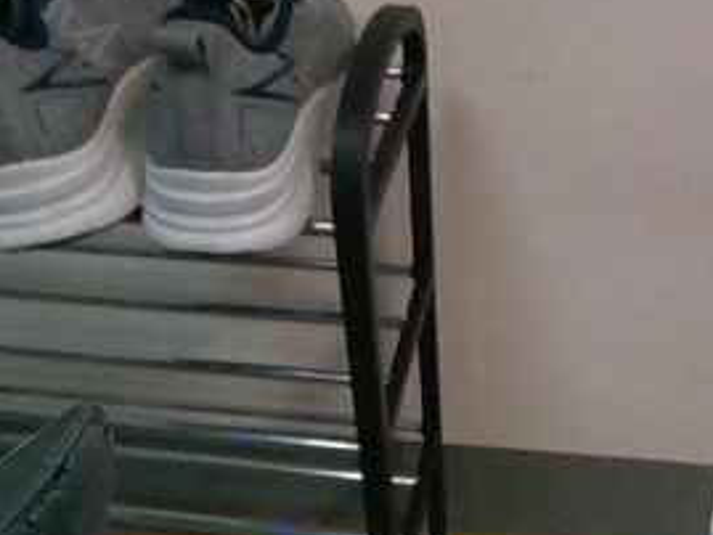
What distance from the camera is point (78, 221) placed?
554 millimetres

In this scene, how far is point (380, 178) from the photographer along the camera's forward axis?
488mm

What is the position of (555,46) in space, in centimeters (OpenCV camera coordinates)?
(11.4, -12.7, 59.3)

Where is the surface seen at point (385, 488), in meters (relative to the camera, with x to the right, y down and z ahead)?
(0.016, 0.116, 0.563)

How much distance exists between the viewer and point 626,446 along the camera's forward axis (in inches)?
30.25

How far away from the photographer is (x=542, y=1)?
57.8 centimetres

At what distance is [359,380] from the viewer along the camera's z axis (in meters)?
0.50

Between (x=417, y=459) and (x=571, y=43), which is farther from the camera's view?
(x=417, y=459)

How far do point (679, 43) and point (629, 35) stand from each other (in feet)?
0.10

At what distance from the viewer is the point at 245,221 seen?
0.53 metres

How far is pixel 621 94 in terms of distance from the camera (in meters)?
0.61

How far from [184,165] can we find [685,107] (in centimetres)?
29.2

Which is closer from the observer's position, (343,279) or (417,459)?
(343,279)

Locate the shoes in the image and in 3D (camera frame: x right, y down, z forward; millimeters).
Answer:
[247, 101], at (-51, -79, 509)

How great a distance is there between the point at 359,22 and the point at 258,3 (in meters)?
0.10

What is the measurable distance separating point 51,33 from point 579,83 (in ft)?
0.95

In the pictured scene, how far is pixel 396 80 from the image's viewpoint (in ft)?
1.89
